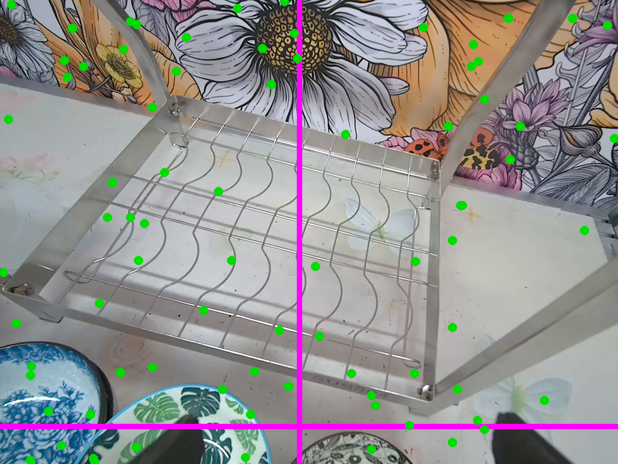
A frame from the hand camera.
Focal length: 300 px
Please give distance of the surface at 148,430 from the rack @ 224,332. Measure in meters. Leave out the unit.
0.108
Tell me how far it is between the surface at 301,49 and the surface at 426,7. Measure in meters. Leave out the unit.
0.162
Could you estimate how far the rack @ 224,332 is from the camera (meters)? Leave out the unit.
0.324
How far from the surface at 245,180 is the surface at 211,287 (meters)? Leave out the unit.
0.158
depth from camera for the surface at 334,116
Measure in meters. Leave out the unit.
0.483
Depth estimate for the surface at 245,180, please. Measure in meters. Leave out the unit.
0.448
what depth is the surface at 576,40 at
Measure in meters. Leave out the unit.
0.327
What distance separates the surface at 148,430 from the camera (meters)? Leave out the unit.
0.226
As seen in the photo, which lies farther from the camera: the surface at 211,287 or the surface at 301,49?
surface at 301,49
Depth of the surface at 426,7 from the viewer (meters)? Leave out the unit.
0.352
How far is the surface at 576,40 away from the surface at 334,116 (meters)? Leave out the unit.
0.310
